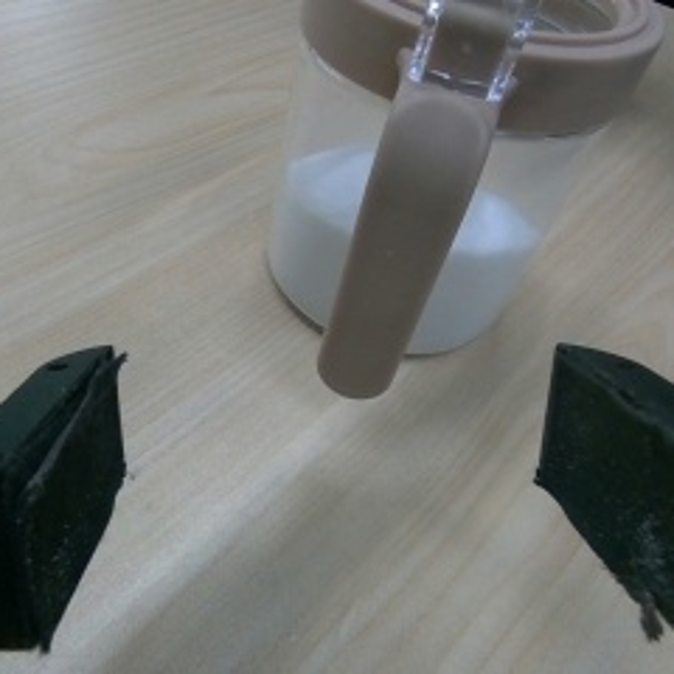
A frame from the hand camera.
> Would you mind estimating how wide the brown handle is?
0.7 inches
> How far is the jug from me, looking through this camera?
4.3 inches
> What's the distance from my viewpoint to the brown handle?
4.0 inches
